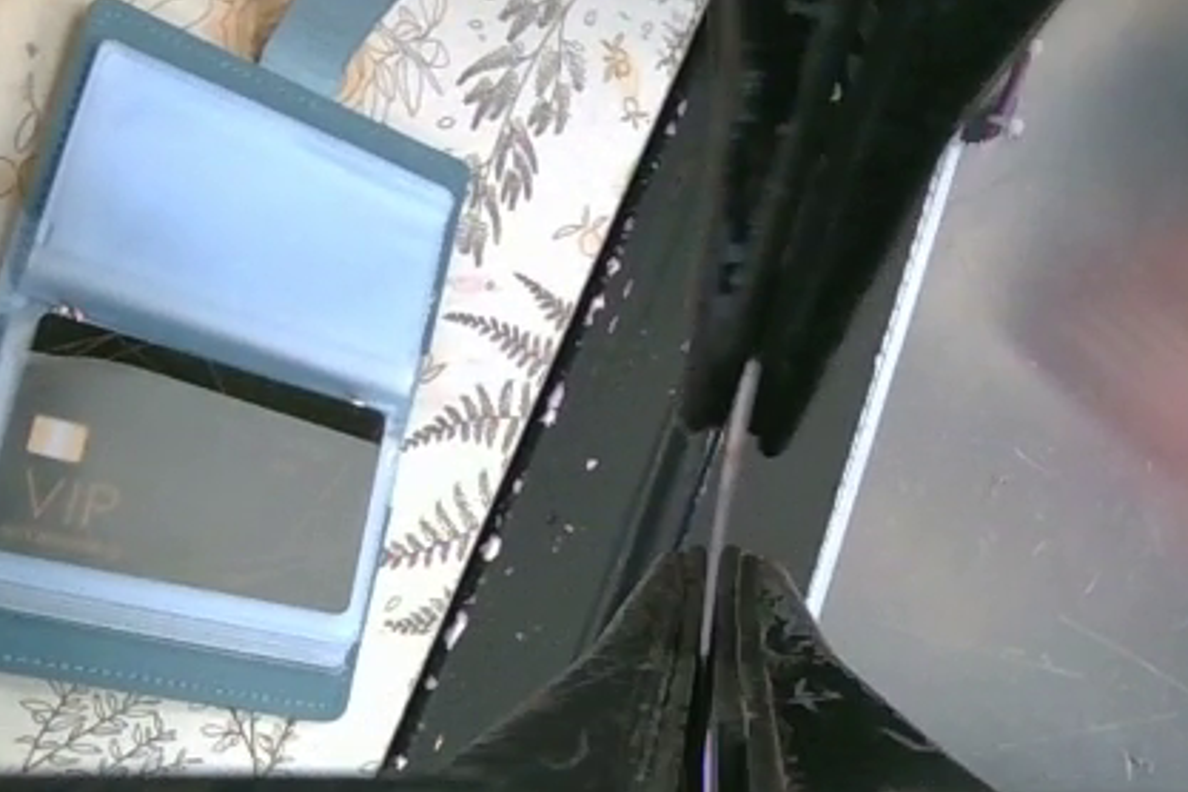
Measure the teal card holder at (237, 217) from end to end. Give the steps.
True size ≈ 15.8 cm
Opposite edges: (110, 688), (256, 61)
Size in pixels = √((256 − 110)² + (688 − 61)²) = 644 px
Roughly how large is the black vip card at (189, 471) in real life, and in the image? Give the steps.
True size ≈ 8.2 cm
Opposite edges: (11, 427), (364, 516)
Size in pixels = √((364 − 11)² + (516 − 427)²) = 364 px
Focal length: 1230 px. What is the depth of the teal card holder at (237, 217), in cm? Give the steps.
Depth = focal length × true size / size in pixels = 1230 × 15.8 / 644 = 30.2 cm
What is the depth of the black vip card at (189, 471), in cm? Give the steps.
Depth = focal length × true size / size in pixels = 1230 × 8.2 / 364 = 27.7 cm
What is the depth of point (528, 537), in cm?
36.1
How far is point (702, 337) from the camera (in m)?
0.111
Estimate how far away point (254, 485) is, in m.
0.297
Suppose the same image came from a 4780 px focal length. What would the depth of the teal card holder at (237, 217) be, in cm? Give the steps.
Depth = focal length × true size / size in pixels = 4780 × 15.8 / 644 = 117.3 cm
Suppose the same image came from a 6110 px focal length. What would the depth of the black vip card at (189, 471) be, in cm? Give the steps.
Depth = focal length × true size / size in pixels = 6110 × 8.2 / 364 = 137.6 cm
